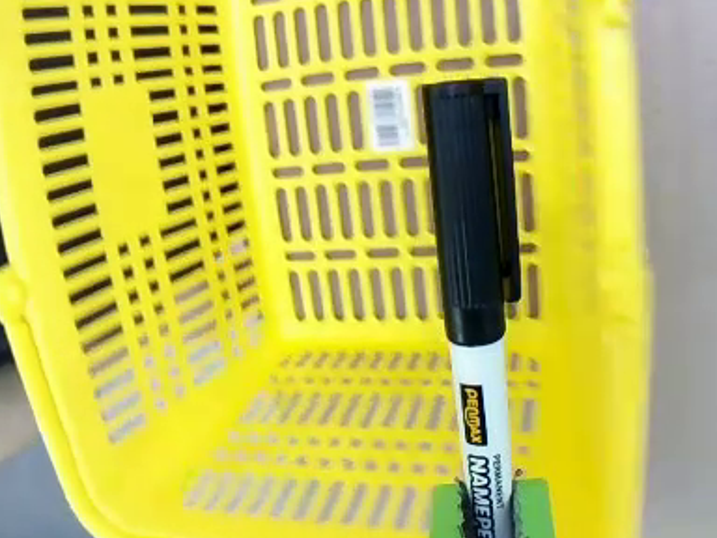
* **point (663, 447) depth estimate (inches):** 15.5
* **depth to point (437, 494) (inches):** 5.4
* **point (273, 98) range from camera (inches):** 16.0
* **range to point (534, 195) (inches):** 14.6
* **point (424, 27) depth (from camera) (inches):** 14.3
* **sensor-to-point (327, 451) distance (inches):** 13.2
